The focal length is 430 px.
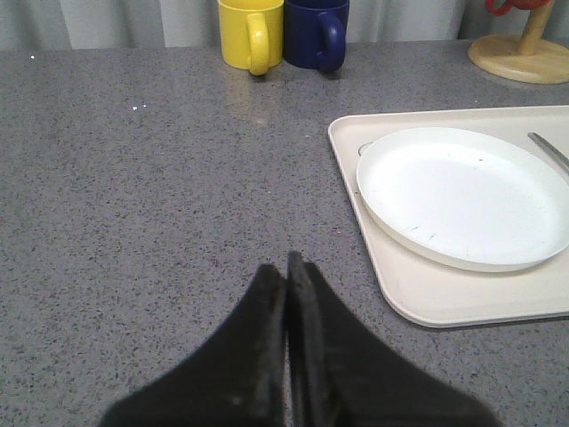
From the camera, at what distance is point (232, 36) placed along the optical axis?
22.78 inches

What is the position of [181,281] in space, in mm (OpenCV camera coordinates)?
(-77, 65, 324)

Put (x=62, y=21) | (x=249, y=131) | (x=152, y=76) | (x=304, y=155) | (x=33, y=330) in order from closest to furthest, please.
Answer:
(x=33, y=330) → (x=304, y=155) → (x=249, y=131) → (x=152, y=76) → (x=62, y=21)

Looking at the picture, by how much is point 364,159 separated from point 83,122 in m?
0.315

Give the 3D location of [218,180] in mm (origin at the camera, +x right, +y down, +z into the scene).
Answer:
(-64, -13, 416)

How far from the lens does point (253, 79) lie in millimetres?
578

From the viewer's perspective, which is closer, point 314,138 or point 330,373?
point 330,373

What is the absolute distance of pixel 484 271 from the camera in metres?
0.330

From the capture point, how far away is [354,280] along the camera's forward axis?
32.7cm

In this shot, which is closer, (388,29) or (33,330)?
(33,330)

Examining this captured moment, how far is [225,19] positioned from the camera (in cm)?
57.1

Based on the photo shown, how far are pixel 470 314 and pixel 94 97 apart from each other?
0.472m

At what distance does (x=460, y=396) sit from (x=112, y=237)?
339mm

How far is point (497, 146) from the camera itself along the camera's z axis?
43.8 centimetres

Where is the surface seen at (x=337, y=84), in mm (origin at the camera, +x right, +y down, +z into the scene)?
(68, -144, 573)

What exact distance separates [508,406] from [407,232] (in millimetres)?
142

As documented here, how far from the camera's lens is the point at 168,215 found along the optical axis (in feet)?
1.239

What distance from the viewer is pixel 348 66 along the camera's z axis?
24.20 inches

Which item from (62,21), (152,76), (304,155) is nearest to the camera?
(304,155)

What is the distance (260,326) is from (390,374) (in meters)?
0.027

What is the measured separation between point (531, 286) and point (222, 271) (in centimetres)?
22.9

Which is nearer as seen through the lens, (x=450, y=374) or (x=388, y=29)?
(x=450, y=374)

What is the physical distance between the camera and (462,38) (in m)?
0.708
